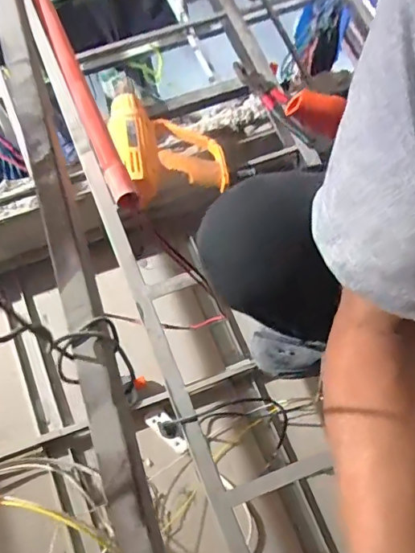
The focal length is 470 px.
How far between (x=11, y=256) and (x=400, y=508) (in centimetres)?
100.9

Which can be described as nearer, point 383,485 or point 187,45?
point 383,485

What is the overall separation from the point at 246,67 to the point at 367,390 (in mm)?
861

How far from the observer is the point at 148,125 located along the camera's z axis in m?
0.888

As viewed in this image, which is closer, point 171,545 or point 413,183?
point 413,183

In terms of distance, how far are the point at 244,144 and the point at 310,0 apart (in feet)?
3.086

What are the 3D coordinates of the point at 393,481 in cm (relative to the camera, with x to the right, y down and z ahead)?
(11.5, 12.6, 27.3)

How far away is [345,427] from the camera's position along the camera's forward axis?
304 mm

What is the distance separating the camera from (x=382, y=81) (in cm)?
25.6

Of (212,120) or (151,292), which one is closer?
(151,292)

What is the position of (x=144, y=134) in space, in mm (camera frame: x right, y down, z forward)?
(-111, -240, 870)

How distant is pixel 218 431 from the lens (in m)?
0.961

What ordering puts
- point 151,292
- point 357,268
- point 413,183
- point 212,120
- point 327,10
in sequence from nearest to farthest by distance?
point 413,183
point 357,268
point 151,292
point 212,120
point 327,10

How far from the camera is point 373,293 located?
304 millimetres

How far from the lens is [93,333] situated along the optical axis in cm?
35.8

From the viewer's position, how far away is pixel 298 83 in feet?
6.020

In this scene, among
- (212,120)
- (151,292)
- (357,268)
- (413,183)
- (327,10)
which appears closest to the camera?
(413,183)

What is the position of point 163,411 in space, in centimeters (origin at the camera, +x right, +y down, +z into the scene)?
(-9.3, 28.7, 96.1)

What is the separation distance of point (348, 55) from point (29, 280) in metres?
2.219

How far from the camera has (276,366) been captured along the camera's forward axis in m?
0.710

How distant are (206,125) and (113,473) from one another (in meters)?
0.929

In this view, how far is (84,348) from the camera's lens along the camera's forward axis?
0.359m

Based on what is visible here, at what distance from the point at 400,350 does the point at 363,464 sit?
0.084 m
